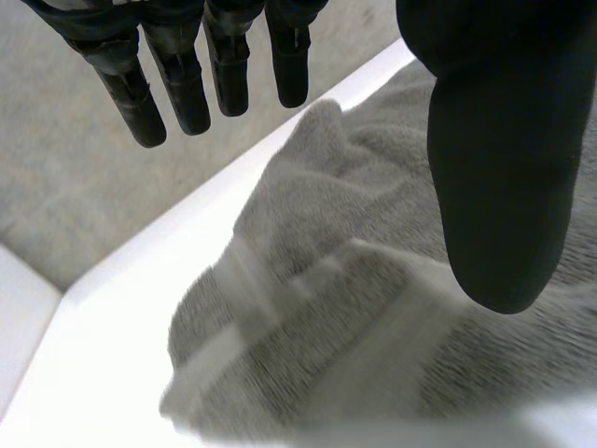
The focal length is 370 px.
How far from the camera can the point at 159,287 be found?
449mm

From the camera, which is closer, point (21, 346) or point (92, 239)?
point (21, 346)

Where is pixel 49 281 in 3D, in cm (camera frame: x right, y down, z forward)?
(-44.3, 9.7, 64.5)

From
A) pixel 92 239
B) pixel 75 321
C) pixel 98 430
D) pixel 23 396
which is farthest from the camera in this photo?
pixel 92 239

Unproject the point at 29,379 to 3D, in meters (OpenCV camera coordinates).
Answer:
(-0.331, 0.187, 0.445)

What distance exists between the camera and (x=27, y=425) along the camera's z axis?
36.4 centimetres

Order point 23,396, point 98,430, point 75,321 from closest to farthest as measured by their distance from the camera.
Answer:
point 98,430 < point 23,396 < point 75,321

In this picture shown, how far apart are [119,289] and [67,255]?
0.703 feet

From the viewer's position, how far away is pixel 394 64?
24.75 inches

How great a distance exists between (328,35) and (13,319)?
700 mm

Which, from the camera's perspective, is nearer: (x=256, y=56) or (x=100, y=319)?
(x=100, y=319)

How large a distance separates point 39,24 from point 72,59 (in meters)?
0.057

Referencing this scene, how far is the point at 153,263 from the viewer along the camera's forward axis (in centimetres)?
51.9

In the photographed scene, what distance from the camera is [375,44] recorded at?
73.1 centimetres

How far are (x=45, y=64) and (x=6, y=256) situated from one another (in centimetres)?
31.1

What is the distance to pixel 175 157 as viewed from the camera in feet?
2.179

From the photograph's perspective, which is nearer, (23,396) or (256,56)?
(23,396)

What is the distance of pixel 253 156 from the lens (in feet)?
2.150

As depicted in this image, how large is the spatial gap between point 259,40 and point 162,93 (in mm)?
197

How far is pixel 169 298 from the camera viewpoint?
0.416 meters

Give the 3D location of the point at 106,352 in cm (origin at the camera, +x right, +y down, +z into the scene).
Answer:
(-20.9, 13.6, 39.5)

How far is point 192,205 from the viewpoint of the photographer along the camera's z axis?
62.8 cm

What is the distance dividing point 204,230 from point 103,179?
0.835 ft
